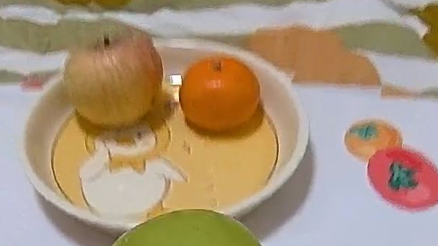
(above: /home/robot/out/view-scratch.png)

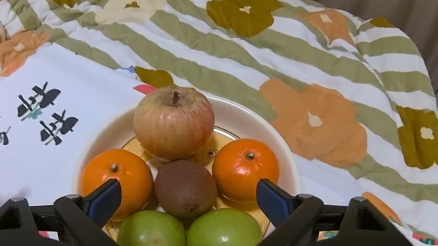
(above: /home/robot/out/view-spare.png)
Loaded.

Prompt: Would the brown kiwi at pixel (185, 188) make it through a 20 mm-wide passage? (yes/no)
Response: No.

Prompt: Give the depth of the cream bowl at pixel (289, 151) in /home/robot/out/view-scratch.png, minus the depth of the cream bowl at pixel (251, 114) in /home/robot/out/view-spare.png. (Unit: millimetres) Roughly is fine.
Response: 109 mm.

